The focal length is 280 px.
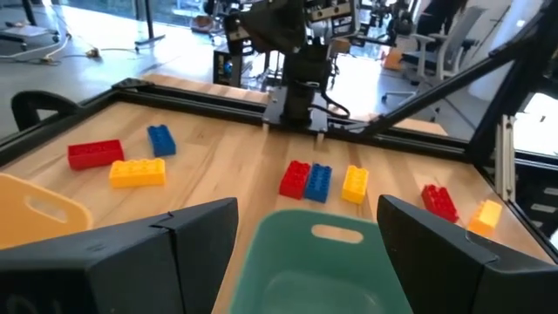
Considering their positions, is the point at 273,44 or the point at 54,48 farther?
the point at 54,48

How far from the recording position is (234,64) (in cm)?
195.3

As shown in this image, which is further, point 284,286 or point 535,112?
point 535,112

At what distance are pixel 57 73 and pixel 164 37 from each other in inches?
69.01

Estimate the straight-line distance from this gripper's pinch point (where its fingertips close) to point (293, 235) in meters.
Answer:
0.163

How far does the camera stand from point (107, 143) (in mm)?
405

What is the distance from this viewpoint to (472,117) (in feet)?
10.293

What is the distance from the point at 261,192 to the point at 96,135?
292 millimetres

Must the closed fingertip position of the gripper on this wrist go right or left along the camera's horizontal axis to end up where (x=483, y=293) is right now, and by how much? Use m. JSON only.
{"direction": "right", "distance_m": 0.032}

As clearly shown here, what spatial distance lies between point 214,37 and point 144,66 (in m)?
1.289

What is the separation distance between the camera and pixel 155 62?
328.5 cm

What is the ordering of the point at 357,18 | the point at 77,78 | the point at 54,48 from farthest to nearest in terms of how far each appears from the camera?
the point at 54,48, the point at 77,78, the point at 357,18

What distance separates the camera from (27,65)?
2.725 meters

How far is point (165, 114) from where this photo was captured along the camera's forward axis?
0.550m

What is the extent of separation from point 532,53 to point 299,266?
49.7cm

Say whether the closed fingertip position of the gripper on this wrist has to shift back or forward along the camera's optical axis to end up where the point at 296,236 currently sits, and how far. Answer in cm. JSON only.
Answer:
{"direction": "forward", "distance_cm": 15.6}

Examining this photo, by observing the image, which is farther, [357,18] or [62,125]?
[62,125]

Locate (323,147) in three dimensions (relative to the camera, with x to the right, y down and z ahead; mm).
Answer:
(76, -22, 528)

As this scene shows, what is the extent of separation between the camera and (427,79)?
10.354ft

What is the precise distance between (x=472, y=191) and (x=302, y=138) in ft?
1.014

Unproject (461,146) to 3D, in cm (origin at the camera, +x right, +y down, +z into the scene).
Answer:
(36.9, -2.6, 57.6)

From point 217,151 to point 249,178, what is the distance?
0.287ft

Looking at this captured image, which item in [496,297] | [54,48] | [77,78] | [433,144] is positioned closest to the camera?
[496,297]

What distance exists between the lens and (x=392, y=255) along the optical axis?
0.309 feet

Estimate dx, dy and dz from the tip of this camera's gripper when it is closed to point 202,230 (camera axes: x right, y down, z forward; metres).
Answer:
(-0.031, 0.000, -0.034)

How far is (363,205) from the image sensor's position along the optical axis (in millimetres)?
404

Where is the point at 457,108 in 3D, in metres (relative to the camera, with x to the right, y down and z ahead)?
(2.036, -0.595, 3.256)
